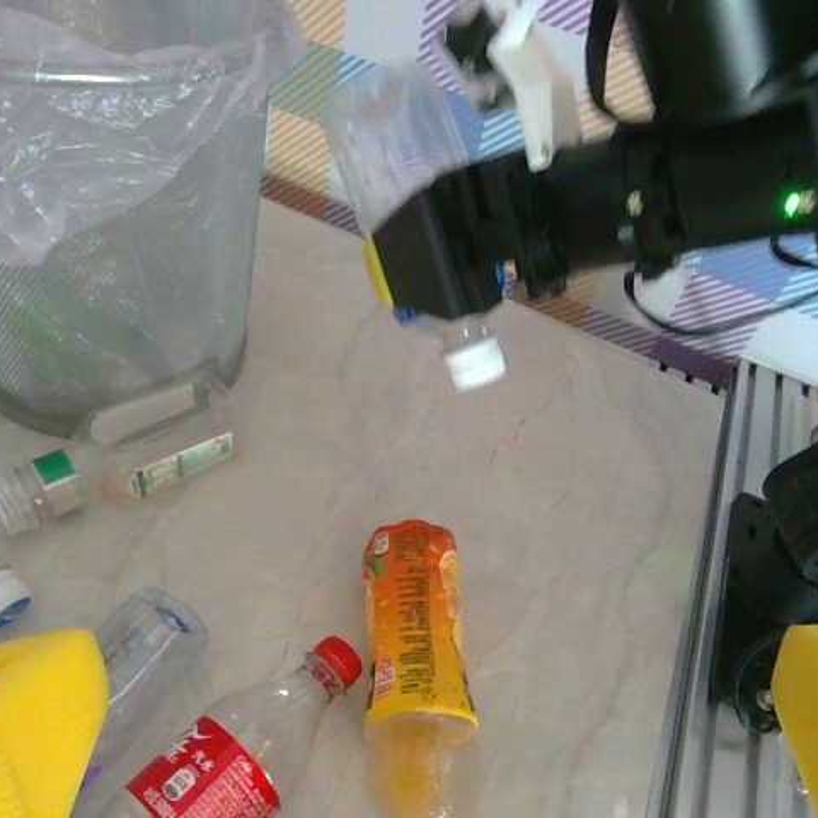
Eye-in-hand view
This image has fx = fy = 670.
Q1. Select the object farther from the gripper's fingertips: the orange bottle at (x=413, y=656) or the bin at (x=86, y=222).
[1] the orange bottle
[2] the bin
A1. [2] the bin

Q2. Based on the image, should the gripper go right or left to steer clear of the red-labelled bottle at (x=222, y=767)?
[1] right
[2] left
A2. [1] right

Q3. To land on the red-labelled bottle at (x=222, y=767), should the bin at (x=86, y=222) move up or down on screen?
[1] up
[2] down
A3. [2] down

